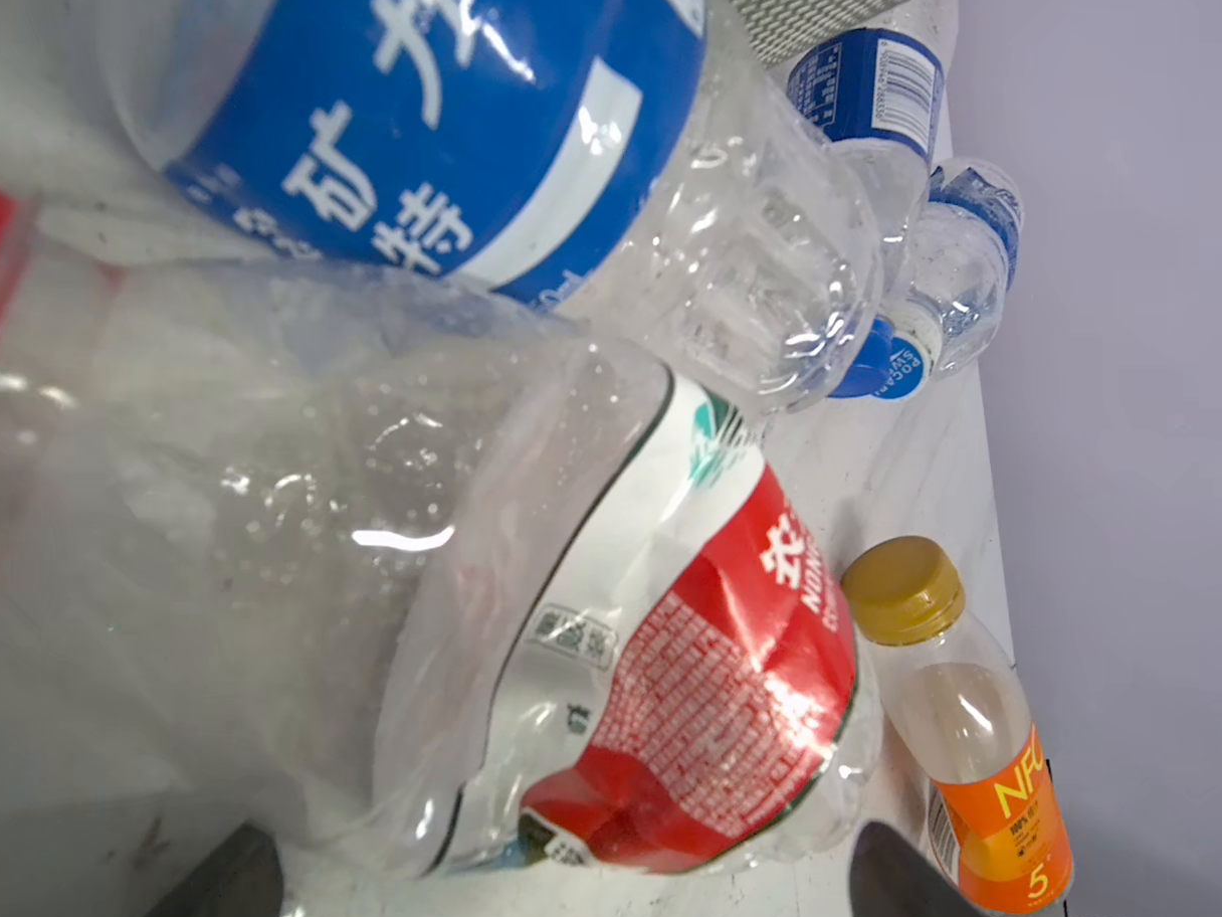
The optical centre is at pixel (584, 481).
Identify the orange-labelled bottle and give its position relative to the camera as x, y, z in mm, using the axes x right, y down, z forward.

141, 74, 249

Estimate where the red label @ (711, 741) is relative to the camera in 3D, returning x, y, z in mm with axes x right, y down, z forward.

22, 38, 105

